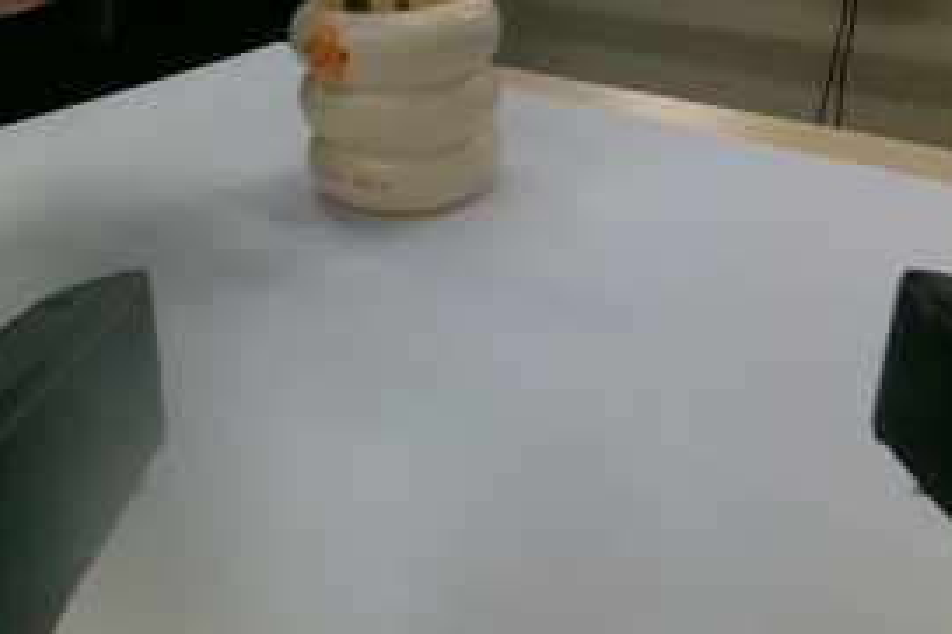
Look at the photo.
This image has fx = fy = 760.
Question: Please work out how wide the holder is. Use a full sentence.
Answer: The breadth of the holder is about 97 millimeters.

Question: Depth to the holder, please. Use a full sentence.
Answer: The holder sits 346 millimeters from the camera.

